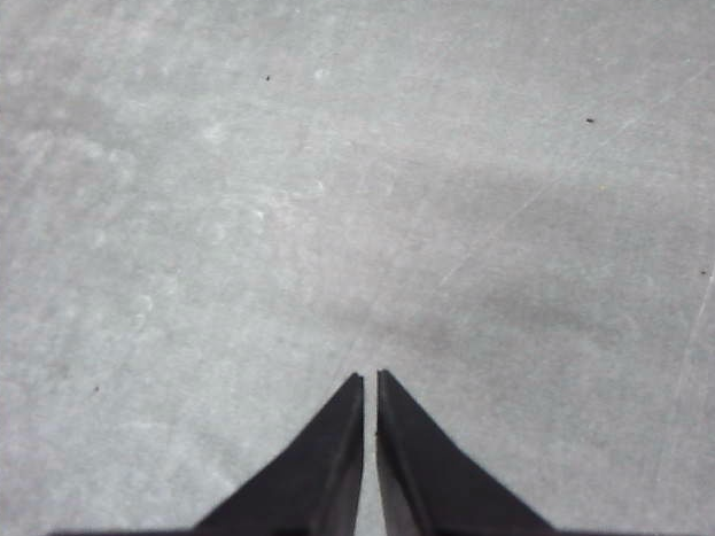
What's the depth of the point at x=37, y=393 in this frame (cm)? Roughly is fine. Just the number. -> 32
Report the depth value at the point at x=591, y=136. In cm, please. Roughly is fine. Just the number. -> 32
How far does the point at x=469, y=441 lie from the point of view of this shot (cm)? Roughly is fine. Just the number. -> 28
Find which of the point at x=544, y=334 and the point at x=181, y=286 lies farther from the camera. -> point at x=181, y=286
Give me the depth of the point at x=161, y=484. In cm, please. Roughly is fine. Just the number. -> 29
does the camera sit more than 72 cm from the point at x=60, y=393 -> Nope.
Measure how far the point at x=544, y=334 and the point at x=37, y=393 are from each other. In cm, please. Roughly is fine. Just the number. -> 30
